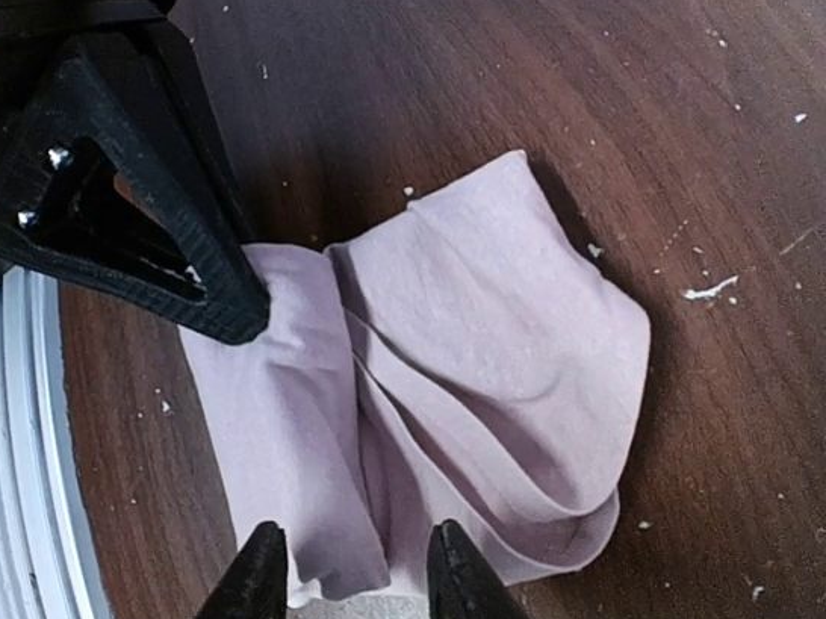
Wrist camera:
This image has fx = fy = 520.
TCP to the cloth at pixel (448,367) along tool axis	4 cm
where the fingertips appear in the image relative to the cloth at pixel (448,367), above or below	Below
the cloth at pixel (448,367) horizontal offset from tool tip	Right 2 cm
